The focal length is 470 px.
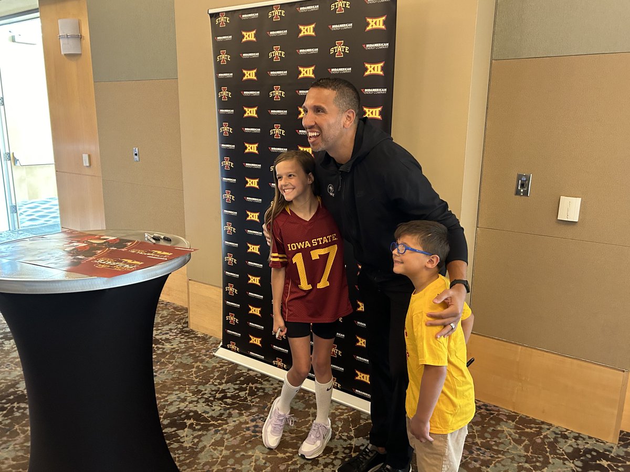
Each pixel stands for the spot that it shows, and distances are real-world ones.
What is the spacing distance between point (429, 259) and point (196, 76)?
236 cm

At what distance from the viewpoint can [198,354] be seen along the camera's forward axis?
331 centimetres

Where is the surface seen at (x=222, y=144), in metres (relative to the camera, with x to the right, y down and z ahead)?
(-0.60, -0.60, 3.03)

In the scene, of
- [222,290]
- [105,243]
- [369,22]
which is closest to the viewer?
[105,243]

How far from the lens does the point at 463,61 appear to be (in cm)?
218

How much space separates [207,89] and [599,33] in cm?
230

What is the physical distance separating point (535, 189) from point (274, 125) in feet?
4.84

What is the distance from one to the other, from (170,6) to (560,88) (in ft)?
9.45

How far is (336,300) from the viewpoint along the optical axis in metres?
2.17

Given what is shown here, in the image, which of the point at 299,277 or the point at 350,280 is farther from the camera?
the point at 350,280

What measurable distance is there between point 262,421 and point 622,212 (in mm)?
2114

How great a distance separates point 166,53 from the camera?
3729 millimetres

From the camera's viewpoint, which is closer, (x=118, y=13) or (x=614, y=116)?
(x=614, y=116)

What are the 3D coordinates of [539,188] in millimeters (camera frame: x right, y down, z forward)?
(1156, -244, 2396)

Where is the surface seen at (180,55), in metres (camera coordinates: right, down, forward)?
(-0.94, -1.27, 3.27)

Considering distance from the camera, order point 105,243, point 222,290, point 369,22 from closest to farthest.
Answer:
point 105,243 < point 369,22 < point 222,290

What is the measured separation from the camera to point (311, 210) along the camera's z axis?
2.12 m

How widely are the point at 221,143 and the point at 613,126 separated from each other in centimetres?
218

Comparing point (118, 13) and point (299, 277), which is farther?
point (118, 13)

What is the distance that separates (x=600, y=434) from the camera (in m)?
2.43

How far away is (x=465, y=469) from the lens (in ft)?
7.22

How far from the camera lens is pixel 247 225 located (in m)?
3.02

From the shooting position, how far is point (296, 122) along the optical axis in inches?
105
